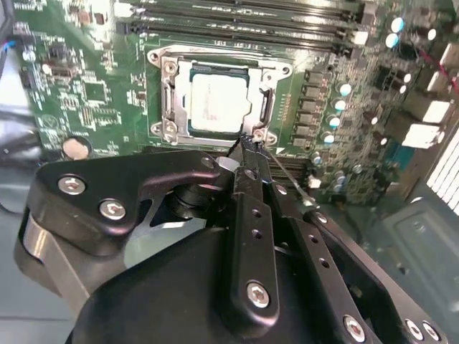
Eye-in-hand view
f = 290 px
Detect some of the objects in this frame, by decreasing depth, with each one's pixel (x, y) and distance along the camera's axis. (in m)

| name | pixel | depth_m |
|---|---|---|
| cylindrical capacitor | [340, 177] | 0.248 |
| cylindrical capacitor | [316, 158] | 0.236 |
| cylindrical capacitor | [328, 137] | 0.225 |
| cylindrical capacitor | [381, 140] | 0.223 |
| cylindrical capacitor | [333, 121] | 0.217 |
| cylindrical capacitor | [369, 117] | 0.217 |
| cylindrical capacitor | [339, 104] | 0.210 |
| green motherboard | [320, 82] | 0.206 |
| cylindrical capacitor | [344, 89] | 0.204 |
| cylindrical capacitor | [397, 85] | 0.202 |
| cylindrical capacitor | [402, 76] | 0.198 |
| cylindrical capacitor | [407, 51] | 0.190 |
| black memory slot | [268, 24] | 0.187 |
| cylindrical capacitor | [392, 40] | 0.186 |
| cylindrical capacitor | [427, 34] | 0.183 |
| cylindrical capacitor | [397, 24] | 0.181 |
| black memory slot | [136, 27] | 0.178 |

